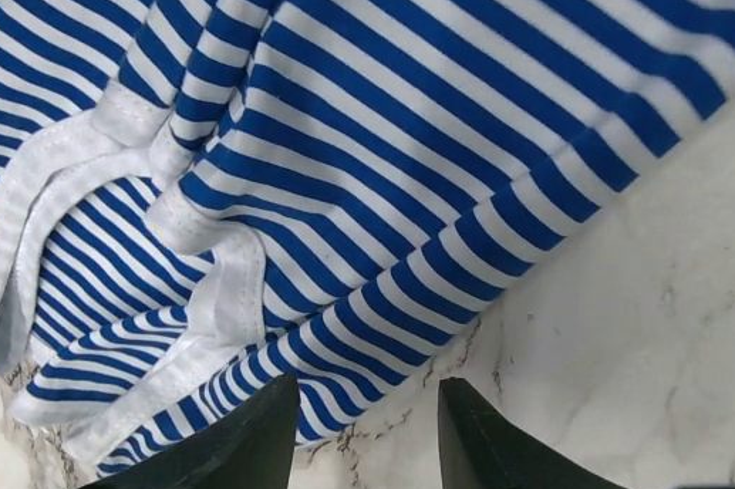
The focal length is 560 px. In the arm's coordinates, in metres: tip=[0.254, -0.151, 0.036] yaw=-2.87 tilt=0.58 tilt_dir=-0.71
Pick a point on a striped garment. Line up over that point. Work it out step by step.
Striped garment: pixel (373, 145)
Going straight down, the gripper lands at: (386, 373)
Offset right in the image ≈ -0.003 m
Offset up in the image ≈ 0.062 m
Image right, in the arm's axes = (cos(yaw), sin(yaw)) = (cos(-2.87), sin(-2.87)) = (-0.963, -0.268)
Image up, in the arm's axes = (-sin(yaw), cos(yaw)) = (0.268, -0.963)
Move = offset right · image right + offset up · image up = -0.003 · (-0.963, -0.268) + 0.062 · (0.268, -0.963) = (0.020, -0.059) m
Target = tip + move = (0.254, -0.151) + (0.020, -0.059) = (0.274, -0.210) m
Distance to move = √(0.020² + (-0.059)²) = 0.062 m
Lined up to begin with (within 0.02 m)? 0.062 ≥ 0.02, so no
